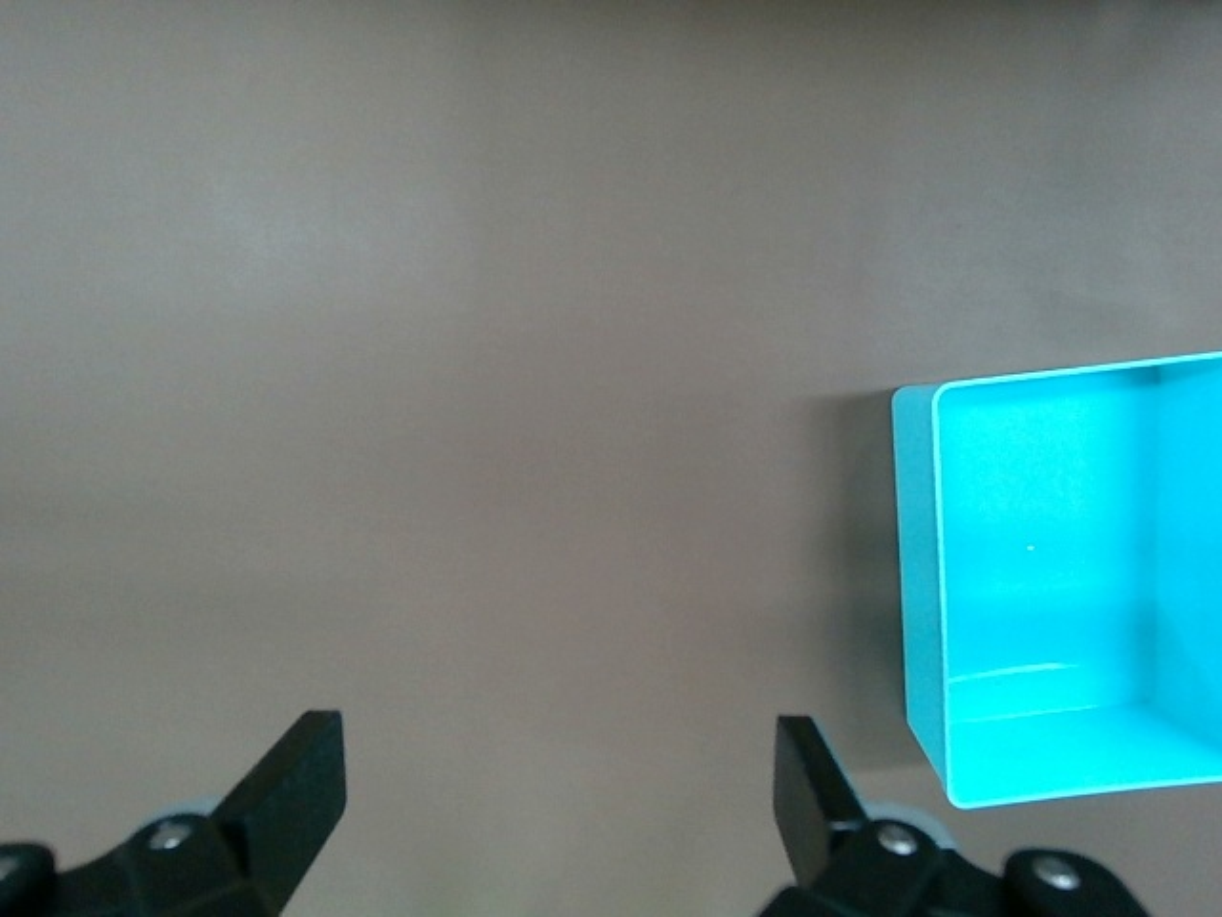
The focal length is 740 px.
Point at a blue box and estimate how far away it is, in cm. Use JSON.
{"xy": [1058, 491], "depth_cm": 61.7}
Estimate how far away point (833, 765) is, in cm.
12.4
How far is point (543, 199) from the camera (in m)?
0.58
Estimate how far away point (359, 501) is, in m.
0.61
